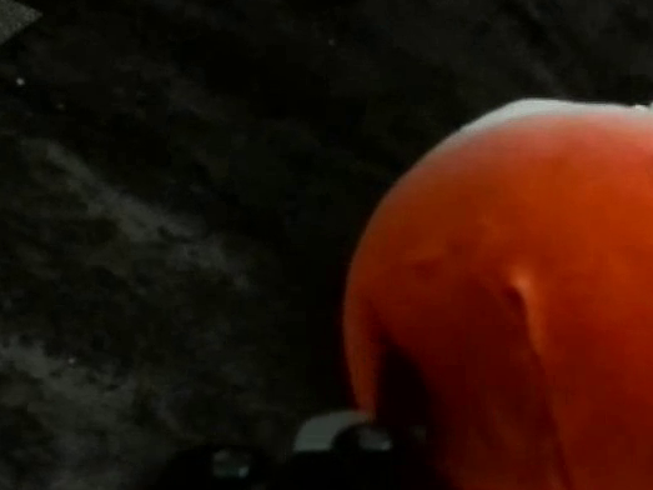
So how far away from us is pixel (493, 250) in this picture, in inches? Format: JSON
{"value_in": 5.3}
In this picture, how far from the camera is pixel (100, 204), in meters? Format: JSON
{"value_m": 0.204}
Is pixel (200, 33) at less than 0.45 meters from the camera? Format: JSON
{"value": true}
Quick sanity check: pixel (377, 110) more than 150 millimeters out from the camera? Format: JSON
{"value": true}
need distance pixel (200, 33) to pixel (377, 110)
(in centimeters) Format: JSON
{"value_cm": 4.1}
